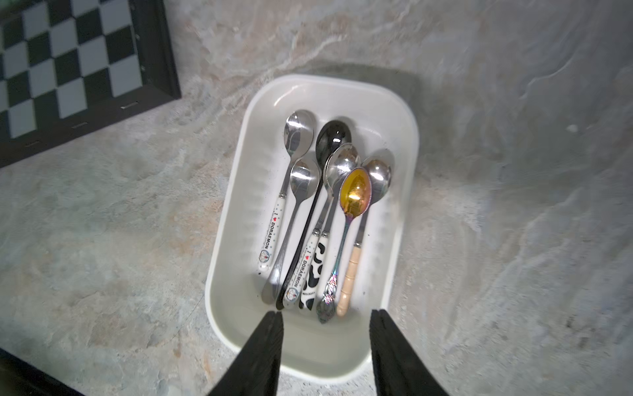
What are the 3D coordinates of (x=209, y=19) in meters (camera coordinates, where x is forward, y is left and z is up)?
(0.292, 0.144, 0.216)

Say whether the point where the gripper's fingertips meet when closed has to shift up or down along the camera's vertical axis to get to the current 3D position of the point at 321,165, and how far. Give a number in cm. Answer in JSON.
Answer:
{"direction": "up", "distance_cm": 8.3}

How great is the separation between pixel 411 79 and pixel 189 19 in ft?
0.975

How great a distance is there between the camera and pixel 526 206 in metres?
0.230

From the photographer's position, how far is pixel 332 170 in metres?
0.242

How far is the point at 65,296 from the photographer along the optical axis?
0.985 feet

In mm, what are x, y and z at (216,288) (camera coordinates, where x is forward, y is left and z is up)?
(212, 99, -83)

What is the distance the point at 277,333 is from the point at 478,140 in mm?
266

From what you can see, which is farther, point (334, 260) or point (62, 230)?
point (62, 230)

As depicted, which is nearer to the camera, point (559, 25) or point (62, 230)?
point (559, 25)

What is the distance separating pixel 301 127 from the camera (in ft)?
0.837

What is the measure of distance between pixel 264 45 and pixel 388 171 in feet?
0.699

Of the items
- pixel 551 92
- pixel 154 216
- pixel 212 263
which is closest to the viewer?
pixel 212 263

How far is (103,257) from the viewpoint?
0.295 metres

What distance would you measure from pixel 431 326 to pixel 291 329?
14.7 centimetres

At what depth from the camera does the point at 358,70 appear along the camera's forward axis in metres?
0.263

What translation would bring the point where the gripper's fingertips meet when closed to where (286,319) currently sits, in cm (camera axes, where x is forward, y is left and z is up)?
(14.7, 3.6, -7.5)

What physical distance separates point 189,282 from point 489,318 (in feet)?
1.117

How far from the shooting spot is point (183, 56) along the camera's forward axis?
29.4 centimetres

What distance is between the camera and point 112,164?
0.982 ft

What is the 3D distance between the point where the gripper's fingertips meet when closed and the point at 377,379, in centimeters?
2.8

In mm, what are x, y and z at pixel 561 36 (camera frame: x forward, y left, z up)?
(237, -259, 159)

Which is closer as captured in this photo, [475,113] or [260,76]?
[475,113]

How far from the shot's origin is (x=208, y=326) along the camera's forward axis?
271 mm

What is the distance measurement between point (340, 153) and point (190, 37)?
254 millimetres

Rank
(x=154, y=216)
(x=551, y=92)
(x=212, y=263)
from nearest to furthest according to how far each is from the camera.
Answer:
(x=212, y=263) < (x=551, y=92) < (x=154, y=216)

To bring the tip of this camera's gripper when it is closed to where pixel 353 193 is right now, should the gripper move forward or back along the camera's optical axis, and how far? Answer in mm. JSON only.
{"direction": "forward", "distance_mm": 123}
